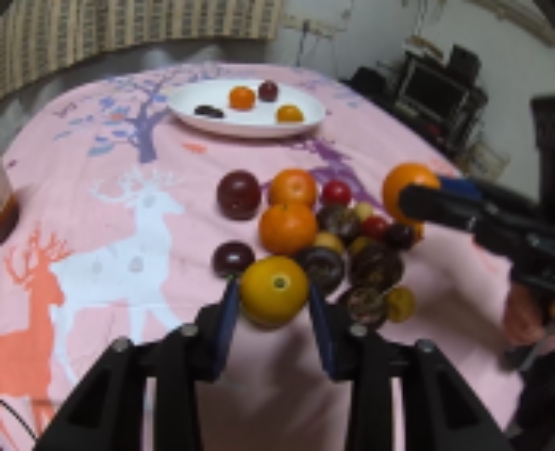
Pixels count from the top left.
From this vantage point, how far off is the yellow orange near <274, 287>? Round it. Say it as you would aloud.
ten centimetres
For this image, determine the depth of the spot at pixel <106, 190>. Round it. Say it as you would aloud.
nineteen centimetres
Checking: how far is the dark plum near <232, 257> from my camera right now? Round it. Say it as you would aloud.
fifteen centimetres
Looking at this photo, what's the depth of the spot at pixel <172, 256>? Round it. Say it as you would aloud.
sixteen centimetres
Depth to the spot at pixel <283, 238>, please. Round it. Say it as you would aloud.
sixteen centimetres
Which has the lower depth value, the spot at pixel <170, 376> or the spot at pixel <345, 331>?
the spot at pixel <170, 376>
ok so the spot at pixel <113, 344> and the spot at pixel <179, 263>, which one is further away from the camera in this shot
the spot at pixel <179, 263>
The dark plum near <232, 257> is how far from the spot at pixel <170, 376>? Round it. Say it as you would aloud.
ten centimetres
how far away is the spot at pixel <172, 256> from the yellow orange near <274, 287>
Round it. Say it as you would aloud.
nine centimetres
